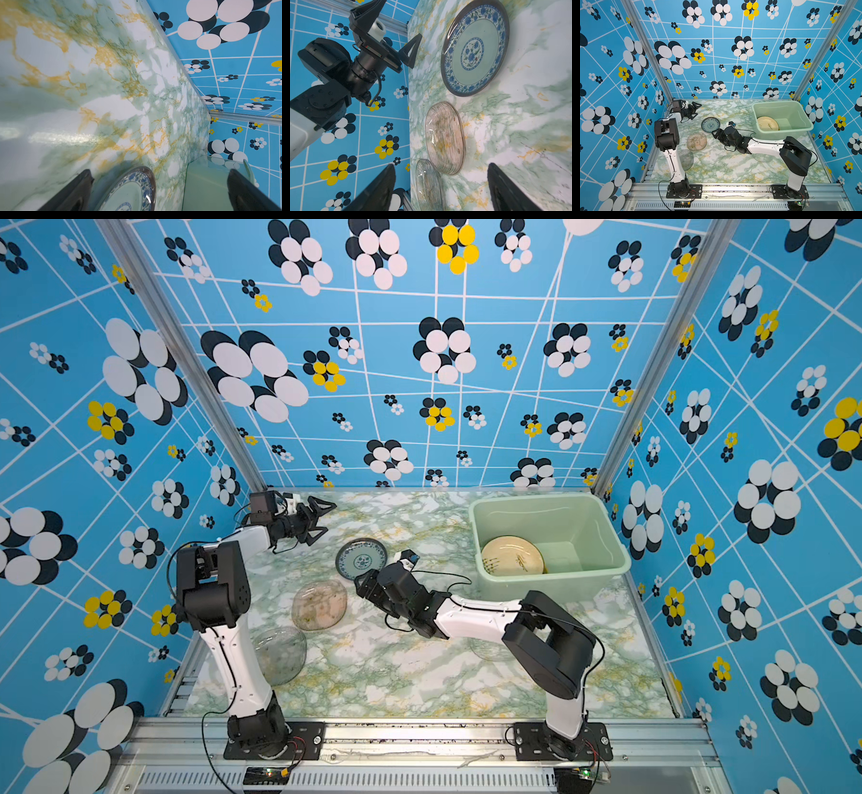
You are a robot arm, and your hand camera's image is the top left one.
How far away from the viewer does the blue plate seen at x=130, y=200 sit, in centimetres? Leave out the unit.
22.4

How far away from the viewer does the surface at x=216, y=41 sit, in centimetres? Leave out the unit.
29.7

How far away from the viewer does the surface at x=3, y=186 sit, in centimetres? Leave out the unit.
11.1

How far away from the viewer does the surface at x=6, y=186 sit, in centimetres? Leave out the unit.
11.2

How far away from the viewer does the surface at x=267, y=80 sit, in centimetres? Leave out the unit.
39.1

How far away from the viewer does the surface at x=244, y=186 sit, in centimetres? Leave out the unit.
7.3

